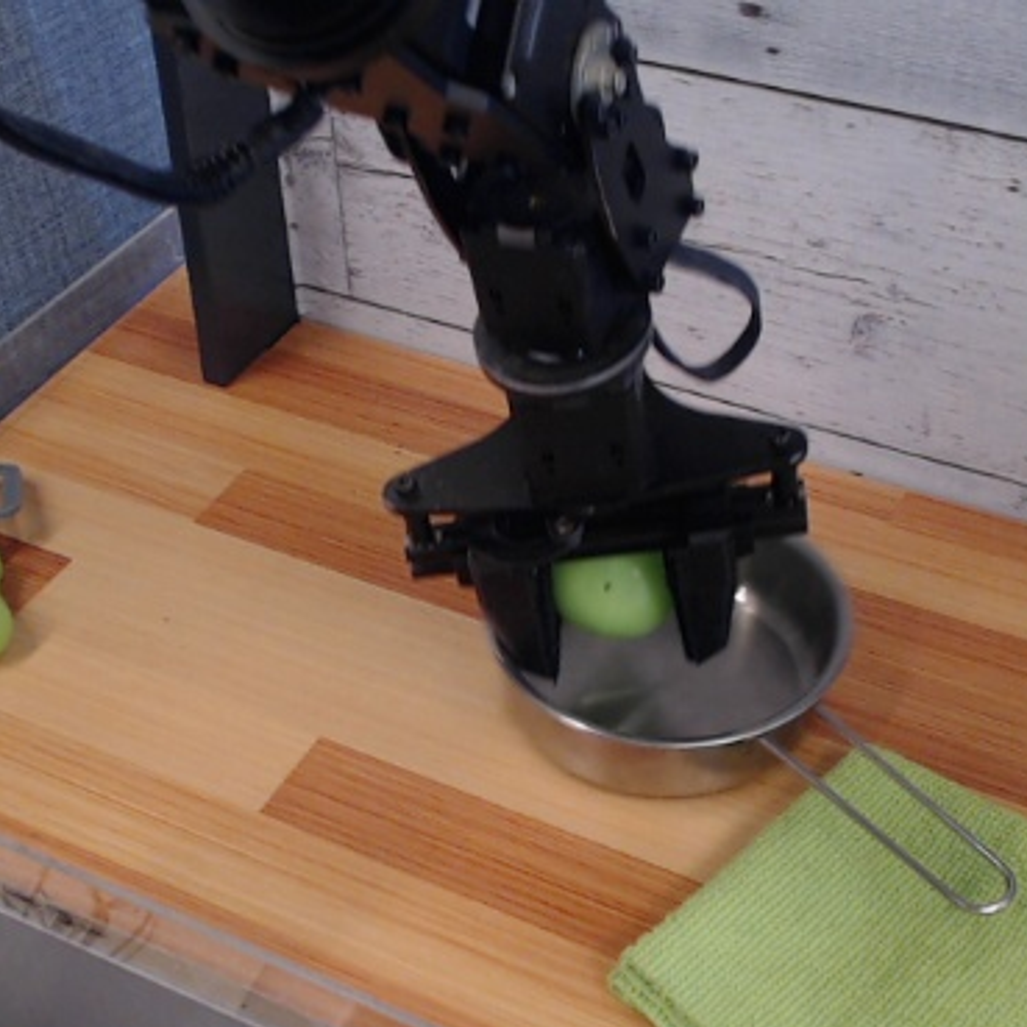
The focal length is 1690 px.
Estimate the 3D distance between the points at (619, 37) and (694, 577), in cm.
14.0
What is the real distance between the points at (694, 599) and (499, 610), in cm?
4.9
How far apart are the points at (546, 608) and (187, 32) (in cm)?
21.2
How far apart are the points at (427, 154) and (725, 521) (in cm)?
11.8
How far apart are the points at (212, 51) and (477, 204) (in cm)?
8.0
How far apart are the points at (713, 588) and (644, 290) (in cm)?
9.3
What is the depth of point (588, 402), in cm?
37.5
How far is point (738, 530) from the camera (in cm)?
41.9
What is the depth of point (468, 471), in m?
0.41
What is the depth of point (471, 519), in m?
0.42
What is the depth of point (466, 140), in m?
0.31
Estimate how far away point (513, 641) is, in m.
0.44
